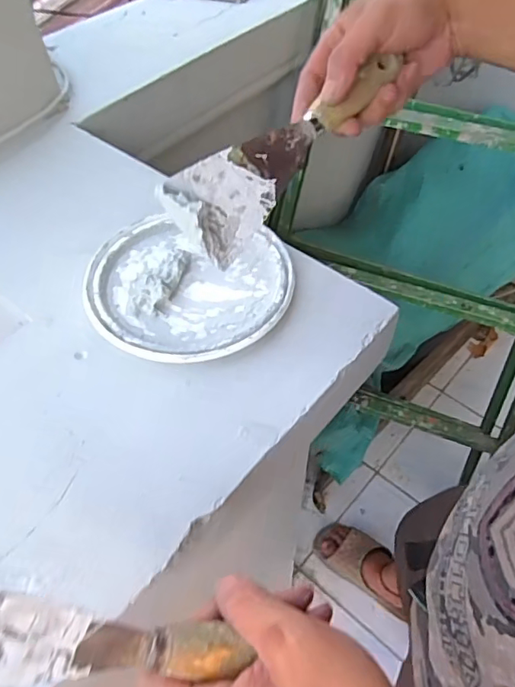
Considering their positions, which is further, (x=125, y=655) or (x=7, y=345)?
(x=7, y=345)

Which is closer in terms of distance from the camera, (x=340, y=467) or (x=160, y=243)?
(x=160, y=243)

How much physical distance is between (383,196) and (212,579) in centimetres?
96.2

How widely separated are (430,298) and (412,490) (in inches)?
20.65

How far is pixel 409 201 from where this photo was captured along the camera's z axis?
1.319 meters

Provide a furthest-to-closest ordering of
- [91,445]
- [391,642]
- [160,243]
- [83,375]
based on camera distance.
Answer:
[391,642] → [160,243] → [83,375] → [91,445]

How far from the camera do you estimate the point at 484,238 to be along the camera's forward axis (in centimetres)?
128.8

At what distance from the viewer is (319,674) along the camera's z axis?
0.220 metres

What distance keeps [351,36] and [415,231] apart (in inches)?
40.41

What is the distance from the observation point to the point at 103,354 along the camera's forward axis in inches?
17.28

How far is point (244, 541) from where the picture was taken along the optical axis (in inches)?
47.92

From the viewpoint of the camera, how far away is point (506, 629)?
0.271m

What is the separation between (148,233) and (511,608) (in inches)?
16.12

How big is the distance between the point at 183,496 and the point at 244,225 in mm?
189

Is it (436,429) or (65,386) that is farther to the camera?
(436,429)

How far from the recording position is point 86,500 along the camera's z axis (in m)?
0.361

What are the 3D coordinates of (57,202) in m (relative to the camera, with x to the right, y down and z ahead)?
(-0.213, -0.150, 0.578)

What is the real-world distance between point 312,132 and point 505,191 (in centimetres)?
105.0

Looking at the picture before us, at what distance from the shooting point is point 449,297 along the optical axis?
1.003 metres

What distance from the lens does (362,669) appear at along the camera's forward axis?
23.1cm

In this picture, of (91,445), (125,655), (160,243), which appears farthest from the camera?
(160,243)

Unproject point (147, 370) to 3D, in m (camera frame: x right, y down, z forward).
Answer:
(-0.087, 0.021, 0.427)

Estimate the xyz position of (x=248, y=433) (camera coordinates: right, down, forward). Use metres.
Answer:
(-0.006, 0.065, 0.390)
